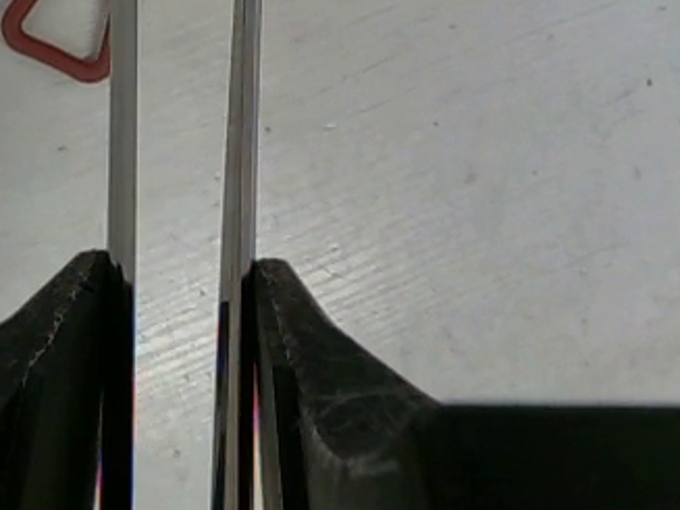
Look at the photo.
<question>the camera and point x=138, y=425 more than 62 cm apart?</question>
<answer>no</answer>
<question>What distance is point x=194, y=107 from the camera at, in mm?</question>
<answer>Maybe 276 mm.</answer>
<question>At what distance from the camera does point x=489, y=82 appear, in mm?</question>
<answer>It's about 323 mm away.</answer>
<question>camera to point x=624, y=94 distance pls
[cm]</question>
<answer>Close to 35.0 cm.</answer>
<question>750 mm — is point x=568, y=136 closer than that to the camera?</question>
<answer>yes</answer>
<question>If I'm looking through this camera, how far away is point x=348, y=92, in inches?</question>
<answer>Roughly 11.8 in from the viewpoint.</answer>
